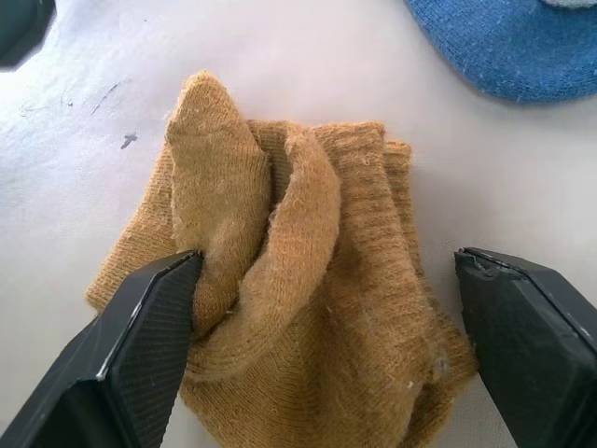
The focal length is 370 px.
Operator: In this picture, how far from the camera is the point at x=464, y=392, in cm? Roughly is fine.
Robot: 8
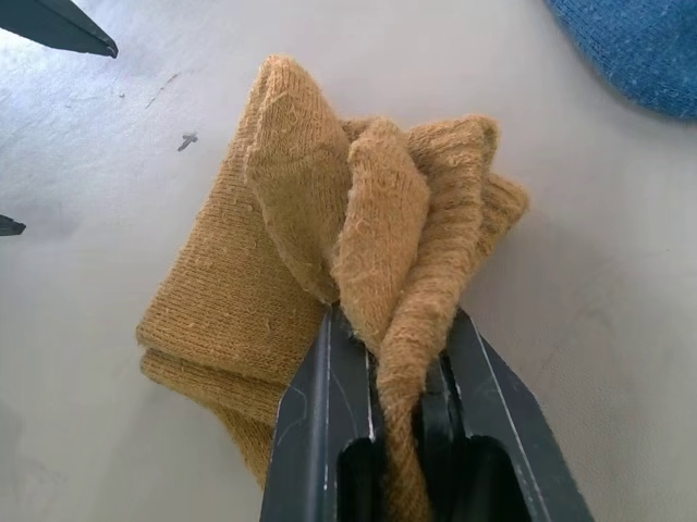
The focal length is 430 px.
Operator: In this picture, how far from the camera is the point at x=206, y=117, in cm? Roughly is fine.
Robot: 16
